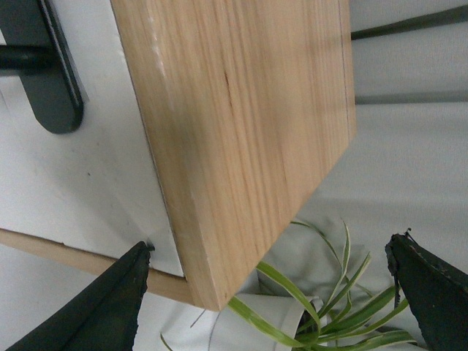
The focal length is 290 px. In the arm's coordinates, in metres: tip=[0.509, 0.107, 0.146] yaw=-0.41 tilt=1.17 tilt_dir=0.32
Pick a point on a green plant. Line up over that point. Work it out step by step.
Green plant: at (346, 325)
Spot straight below the gripper: (243, 243)
Offset right in the picture ≈ 0.364 m
Offset up in the picture ≈ -0.140 m
Picture right, in the arm's axes = (cos(yaw), sin(yaw)) = (cos(-0.41), sin(-0.41)) = (0.917, -0.399)
Picture up, in the arm's axes = (-sin(yaw), cos(yaw)) = (0.399, 0.917)
Move = offset right × picture right + offset up × picture up = 0.364 × (0.917, -0.399) + (-0.140) × (0.399, 0.917) = (0.278, -0.274) m
Goal = tip + move = (0.509, 0.107) + (0.278, -0.274) = (0.787, -0.167) m
Distance to move = √(0.278² + (-0.274)²) = 0.390 m
Lined up already (within 0.02 m)? 0.390 ≥ 0.02, so no
